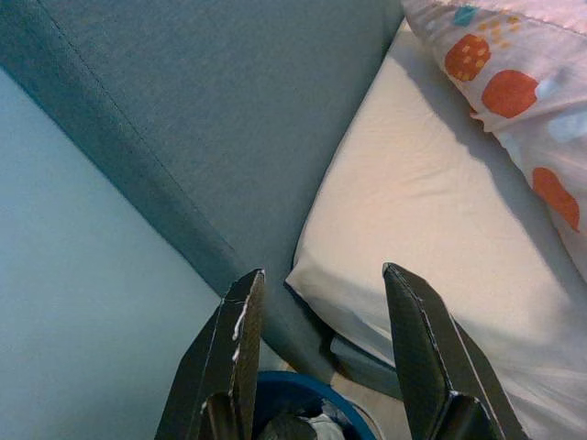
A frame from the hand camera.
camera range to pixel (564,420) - 370 mm.
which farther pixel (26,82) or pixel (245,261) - Pixel (245,261).
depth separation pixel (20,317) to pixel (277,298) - 203 mm.
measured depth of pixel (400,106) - 578 mm.
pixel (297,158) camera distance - 480 mm.
